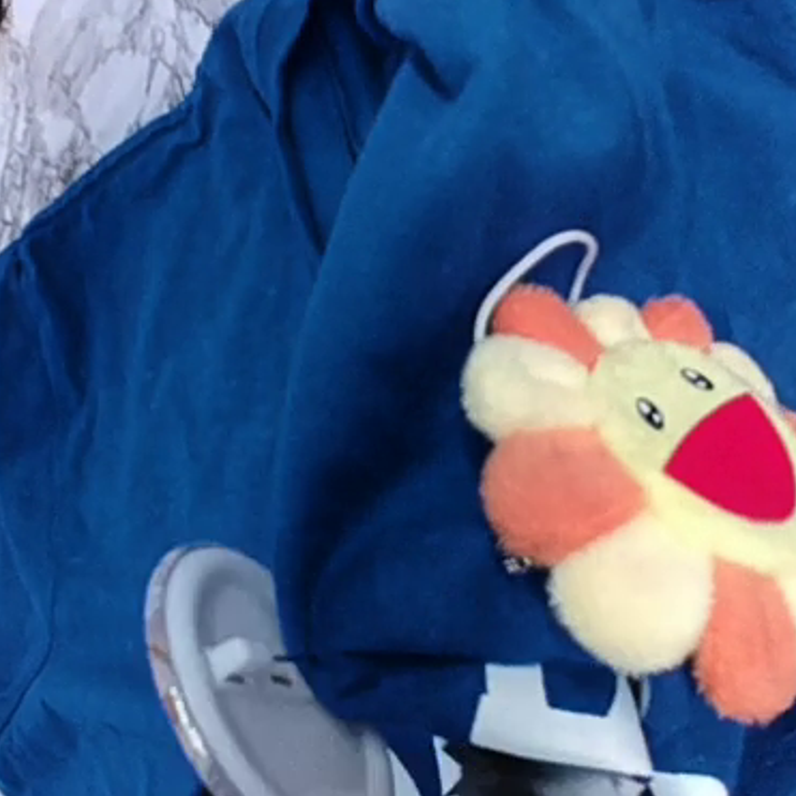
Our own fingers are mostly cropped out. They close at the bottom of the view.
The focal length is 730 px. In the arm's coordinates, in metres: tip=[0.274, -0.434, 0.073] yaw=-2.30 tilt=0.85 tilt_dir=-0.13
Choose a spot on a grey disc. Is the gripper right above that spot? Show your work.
Grey disc: pixel (264, 704)
Spot straight below the gripper: (502, 701)
Offset right in the image ≈ 0.001 m
Offset up in the image ≈ 0.011 m
Image right, in the arm's axes = (cos(yaw), sin(yaw)) = (cos(-2.30), sin(-2.30)) = (-0.666, -0.746)
Image up, in the arm's axes = (-sin(yaw), cos(yaw)) = (0.746, -0.666)
Move = offset right × image right + offset up × image up = 0.001 × (-0.666, -0.746) + 0.011 × (0.746, -0.666) = (0.008, -0.008) m
Target = tip + move = (0.274, -0.434) + (0.008, -0.008) = (0.282, -0.442) m
Distance to move = √(0.008² + (-0.008)²) = 0.011 m
Lined up (within 0.02 m)? 0.011 < 0.02, so yes
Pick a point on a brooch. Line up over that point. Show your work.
Brooch: pixel (664, 500)
Spot straight below the gripper: (502, 701)
Offset right in the image ≈ 0.041 m
Offset up in the image ≈ 0.034 m
Image right, in the arm's axes = (cos(yaw), sin(yaw)) = (cos(-2.30), sin(-2.30)) = (-0.666, -0.746)
Image up, in the arm's axes = (-sin(yaw), cos(yaw)) = (0.746, -0.666)
Move = offset right × image right + offset up × image up = 0.041 × (-0.666, -0.746) + 0.034 × (0.746, -0.666) = (-0.002, -0.053) m
Target = tip + move = (0.274, -0.434) + (-0.002, -0.053) = (0.272, -0.487) m
Distance to move = √((-0.002)² + (-0.053)²) = 0.053 m
Lined up already (within 0.02 m)? 0.053 ≥ 0.02, so no
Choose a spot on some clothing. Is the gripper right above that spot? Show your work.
Clothing: pixel (760, 93)
Spot straight below the gripper: (502, 701)
Offset right in the image ≈ 0.062 m
Offset up in the image ≈ 0.111 m
Image right, in the arm's axes = (cos(yaw), sin(yaw)) = (cos(-2.30), sin(-2.30)) = (-0.666, -0.746)
Image up, in the arm's axes = (-sin(yaw), cos(yaw)) = (0.746, -0.666)
Move = offset right × image right + offset up × image up = 0.062 × (-0.666, -0.746) + 0.111 × (0.746, -0.666) = (0.042, -0.120) m
Target = tip + move = (0.274, -0.434) + (0.042, -0.120) = (0.316, -0.554) m
Distance to move = √(0.042² + (-0.120)²) = 0.127 m
Lined up (within 0.02 m)? 0.127 ≥ 0.02, so no
